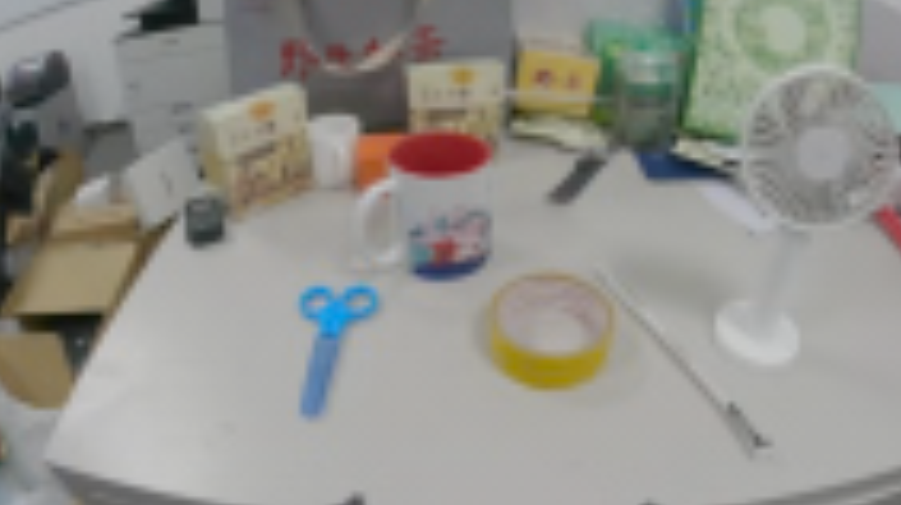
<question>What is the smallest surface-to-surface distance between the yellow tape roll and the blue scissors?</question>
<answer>9.2 cm.</answer>
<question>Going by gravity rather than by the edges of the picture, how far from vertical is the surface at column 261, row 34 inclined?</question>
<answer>2°.</answer>
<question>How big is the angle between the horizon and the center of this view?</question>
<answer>37°.</answer>
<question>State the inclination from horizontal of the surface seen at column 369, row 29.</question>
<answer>87°.</answer>
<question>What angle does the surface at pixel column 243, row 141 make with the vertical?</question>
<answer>0°.</answer>
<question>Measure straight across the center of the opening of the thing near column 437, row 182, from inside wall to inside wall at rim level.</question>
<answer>7.3 cm.</answer>
